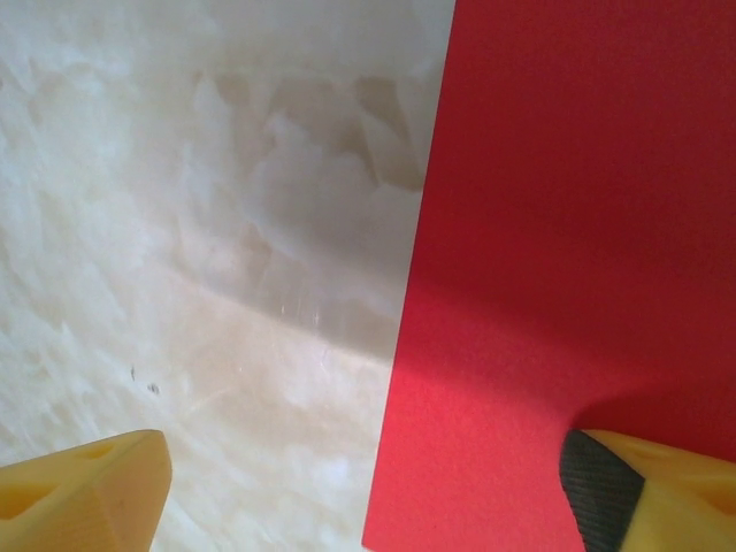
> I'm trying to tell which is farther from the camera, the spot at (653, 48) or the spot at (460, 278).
The spot at (460, 278).
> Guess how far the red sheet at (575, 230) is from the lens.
The depth is 3.2in.
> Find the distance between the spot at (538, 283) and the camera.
Somewhere near 3.4in.
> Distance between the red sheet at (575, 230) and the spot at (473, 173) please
Estimated: 0.8in.
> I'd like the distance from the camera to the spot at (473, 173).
It's roughly 3.4in from the lens.
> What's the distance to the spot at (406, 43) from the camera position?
It's roughly 3.3in from the lens.
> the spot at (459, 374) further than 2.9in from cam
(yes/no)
yes
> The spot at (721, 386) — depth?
The depth is 3.1in.
